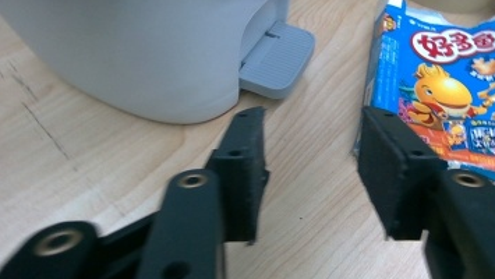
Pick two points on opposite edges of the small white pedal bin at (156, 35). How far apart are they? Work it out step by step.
Physical size ≈ 18.7 cm
Edge pixels: (31, 48), (313, 48)
Size in the image = 313 - 31 = 282 px
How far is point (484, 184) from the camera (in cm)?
7.3
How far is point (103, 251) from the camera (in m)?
0.064
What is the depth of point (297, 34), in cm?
23.5
